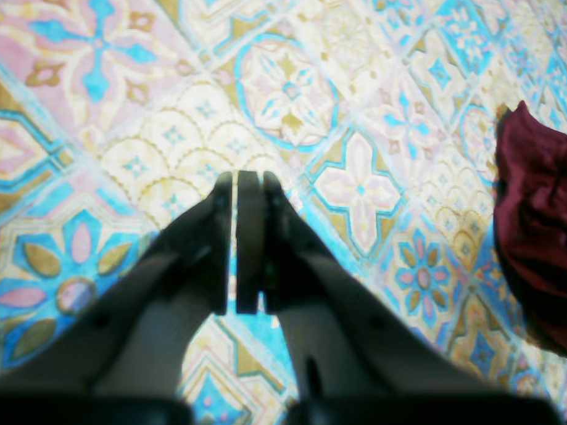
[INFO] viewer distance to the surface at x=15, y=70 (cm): 14.4
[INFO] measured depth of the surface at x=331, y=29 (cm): 27.3
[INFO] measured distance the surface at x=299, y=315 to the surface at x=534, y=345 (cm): 36.6
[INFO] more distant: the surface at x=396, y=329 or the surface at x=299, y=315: surface at x=299, y=315
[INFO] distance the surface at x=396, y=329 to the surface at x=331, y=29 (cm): 26.7
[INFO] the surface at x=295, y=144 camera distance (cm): 22.9
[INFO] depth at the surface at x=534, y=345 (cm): 34.7
